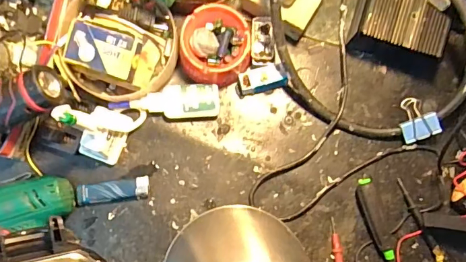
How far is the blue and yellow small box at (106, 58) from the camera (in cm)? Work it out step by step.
Edge pixels: (65, 39), (160, 67)
Actual span ~ 10.9 cm
Apparent span = sqrt((160 - 65)**2 + (67 - 39)**2) = 99 px
Focal length ~ 410 px
Depth = focal length * actual span / apparent span = 410 * 10.9 / 99 = 45.1 cm
